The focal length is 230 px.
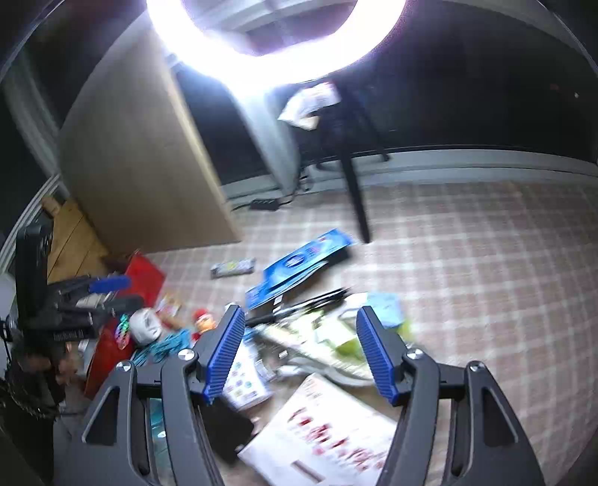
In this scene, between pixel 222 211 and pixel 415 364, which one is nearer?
pixel 415 364

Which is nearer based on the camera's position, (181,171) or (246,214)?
(181,171)

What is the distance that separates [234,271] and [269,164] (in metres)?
0.20

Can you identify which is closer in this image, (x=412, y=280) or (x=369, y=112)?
(x=412, y=280)

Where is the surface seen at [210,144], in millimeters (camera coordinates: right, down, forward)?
(-192, -222, 428)

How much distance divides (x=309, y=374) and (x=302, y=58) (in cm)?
31.2

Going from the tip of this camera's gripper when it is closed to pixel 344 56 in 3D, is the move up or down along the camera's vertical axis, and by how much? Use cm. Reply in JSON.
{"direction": "up", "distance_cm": 21.5}

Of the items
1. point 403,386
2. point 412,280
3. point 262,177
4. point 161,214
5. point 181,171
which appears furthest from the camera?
point 262,177

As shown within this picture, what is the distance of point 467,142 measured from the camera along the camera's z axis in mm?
316

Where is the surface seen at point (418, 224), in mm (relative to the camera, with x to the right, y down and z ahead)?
(168, -35, 298)

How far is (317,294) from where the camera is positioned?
0.941 ft

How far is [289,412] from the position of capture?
0.570 ft

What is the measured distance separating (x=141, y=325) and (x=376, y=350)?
35.9 centimetres

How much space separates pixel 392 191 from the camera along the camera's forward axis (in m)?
0.35

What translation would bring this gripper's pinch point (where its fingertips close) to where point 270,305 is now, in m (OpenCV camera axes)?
(-0.039, 0.035, 0.153)

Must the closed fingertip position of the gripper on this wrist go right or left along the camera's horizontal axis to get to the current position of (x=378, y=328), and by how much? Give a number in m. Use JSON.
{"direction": "right", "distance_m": 0.033}

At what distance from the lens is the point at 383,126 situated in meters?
0.35

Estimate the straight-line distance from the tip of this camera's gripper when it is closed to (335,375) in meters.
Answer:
0.10

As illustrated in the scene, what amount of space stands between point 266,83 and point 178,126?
15.8 centimetres

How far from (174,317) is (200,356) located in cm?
31.8

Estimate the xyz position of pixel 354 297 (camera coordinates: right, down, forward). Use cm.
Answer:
(6.4, 5.6, 26.2)

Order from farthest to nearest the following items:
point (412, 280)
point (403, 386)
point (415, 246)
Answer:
point (415, 246) > point (412, 280) > point (403, 386)

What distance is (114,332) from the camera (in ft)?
0.92

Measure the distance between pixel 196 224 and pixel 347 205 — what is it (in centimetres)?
27.5

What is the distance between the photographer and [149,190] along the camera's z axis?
367 millimetres

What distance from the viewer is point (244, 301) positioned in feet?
1.04

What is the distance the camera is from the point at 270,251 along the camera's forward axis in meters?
0.36
